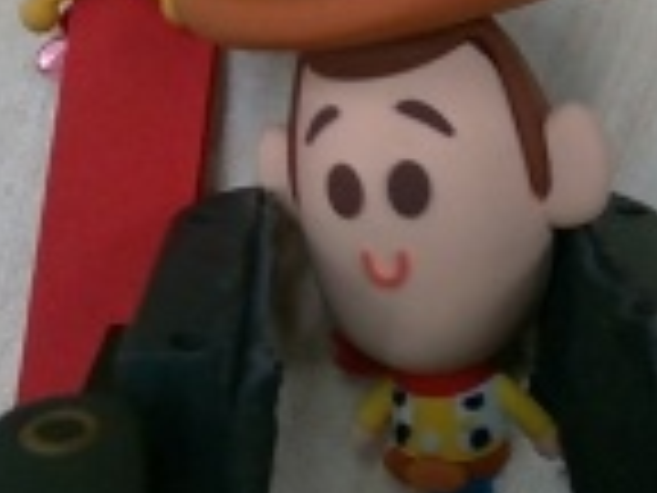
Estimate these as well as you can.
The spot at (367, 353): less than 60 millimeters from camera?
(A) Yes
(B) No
B
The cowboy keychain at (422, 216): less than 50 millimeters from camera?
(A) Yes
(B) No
B
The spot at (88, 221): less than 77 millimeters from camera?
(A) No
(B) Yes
A
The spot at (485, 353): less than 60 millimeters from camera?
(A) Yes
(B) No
B
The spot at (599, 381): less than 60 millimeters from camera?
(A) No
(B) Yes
A
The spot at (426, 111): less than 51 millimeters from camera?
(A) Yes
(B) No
B
